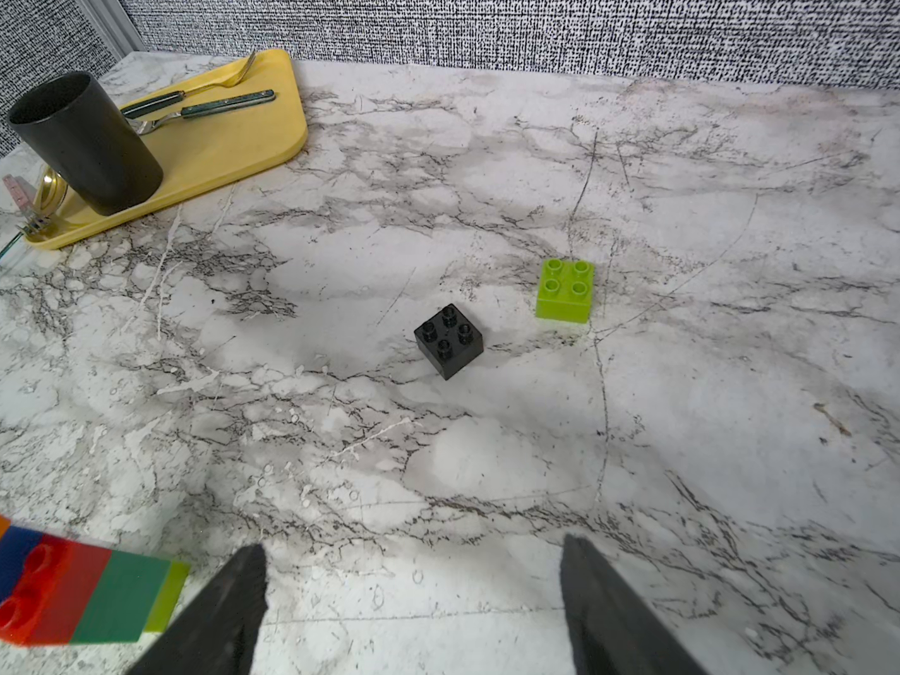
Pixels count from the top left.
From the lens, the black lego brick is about 11 inches away.
